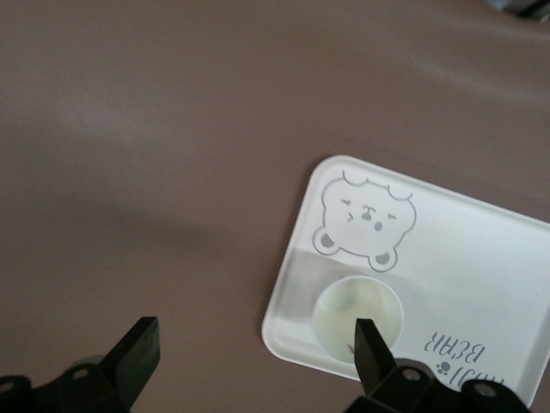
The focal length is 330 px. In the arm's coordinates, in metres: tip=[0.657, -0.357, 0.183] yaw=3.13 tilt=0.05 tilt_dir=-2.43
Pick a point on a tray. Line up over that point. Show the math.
Tray: pixel (462, 261)
Going straight down, the gripper lands at: (261, 260)
Offset right in the picture ≈ 0.218 m
Offset up in the picture ≈ -0.008 m
Picture right, in the arm's axes = (cos(yaw), sin(yaw)) = (cos(3.13), sin(3.13)) = (-1.000, 0.012)
Picture up, in the arm's axes = (-sin(yaw), cos(yaw)) = (-0.012, -1.000)
Move = offset right × picture right + offset up × picture up = 0.218 × (-1.000, 0.012) + (-0.008) × (-0.012, -1.000) = (-0.218, 0.011) m
New position = tip + move = (0.657, -0.357) + (-0.218, 0.011) = (0.439, -0.346) m
Length of the move = √((-0.218)² + 0.011²) = 0.218 m
Already lined up (within 0.02 m)? 0.218 ≥ 0.02, so no
